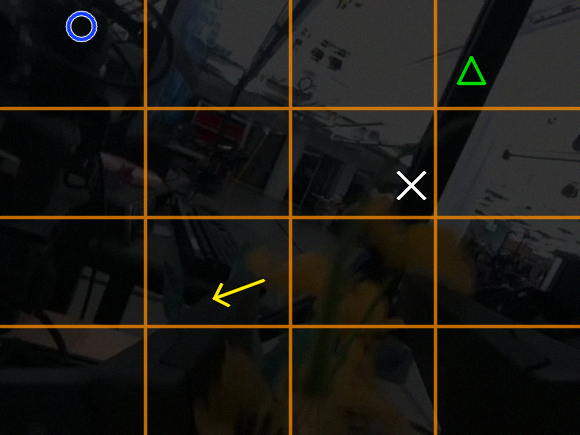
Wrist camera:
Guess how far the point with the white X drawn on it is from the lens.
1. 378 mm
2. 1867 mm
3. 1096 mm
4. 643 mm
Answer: 1
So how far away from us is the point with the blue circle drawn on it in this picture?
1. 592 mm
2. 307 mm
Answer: 2
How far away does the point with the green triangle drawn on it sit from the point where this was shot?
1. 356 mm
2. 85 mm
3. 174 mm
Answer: 1
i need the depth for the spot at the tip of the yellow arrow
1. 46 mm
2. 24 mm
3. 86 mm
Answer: 3
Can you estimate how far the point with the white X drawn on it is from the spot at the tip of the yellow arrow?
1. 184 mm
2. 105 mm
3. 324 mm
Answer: 3
